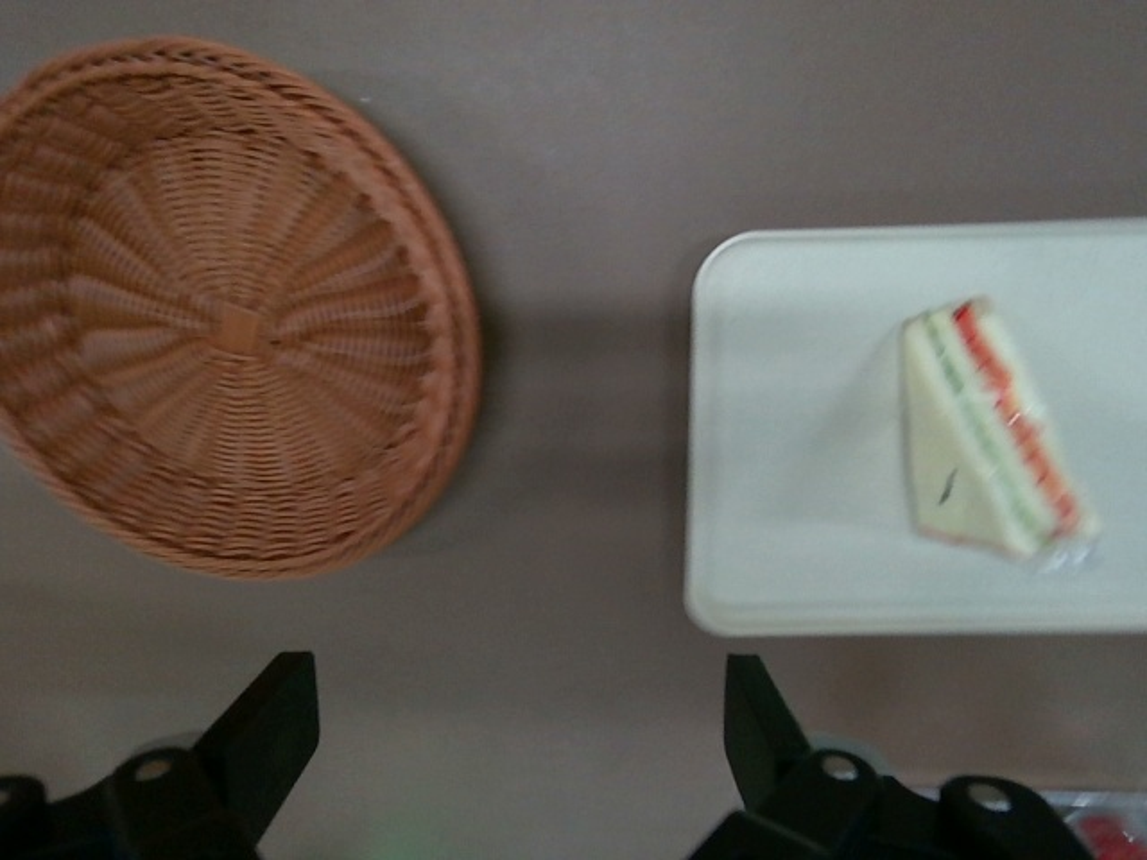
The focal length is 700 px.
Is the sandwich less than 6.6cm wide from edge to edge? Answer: No.
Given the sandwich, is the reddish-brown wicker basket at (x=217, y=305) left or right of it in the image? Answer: left
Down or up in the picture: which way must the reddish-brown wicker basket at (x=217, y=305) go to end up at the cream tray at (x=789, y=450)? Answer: down
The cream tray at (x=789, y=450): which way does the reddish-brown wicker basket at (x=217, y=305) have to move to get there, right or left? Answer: right
